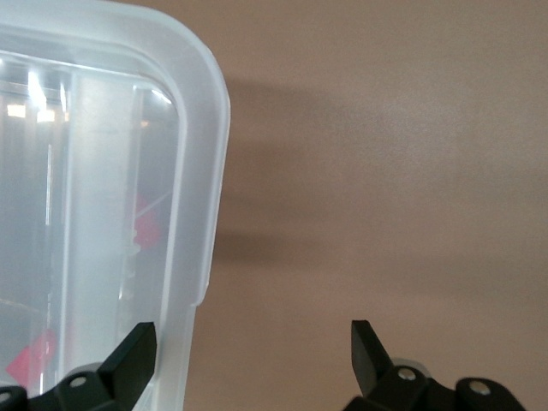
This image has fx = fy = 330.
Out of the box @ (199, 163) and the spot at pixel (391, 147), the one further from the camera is the spot at pixel (391, 147).
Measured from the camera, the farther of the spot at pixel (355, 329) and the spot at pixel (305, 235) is the spot at pixel (305, 235).
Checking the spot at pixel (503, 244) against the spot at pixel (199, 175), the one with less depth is the spot at pixel (199, 175).
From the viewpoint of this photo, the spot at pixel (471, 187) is 291 millimetres away.
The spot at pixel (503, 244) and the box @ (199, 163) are 292 millimetres apart.
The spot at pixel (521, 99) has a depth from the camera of 274 millimetres.
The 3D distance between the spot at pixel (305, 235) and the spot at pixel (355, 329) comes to 172 millimetres.
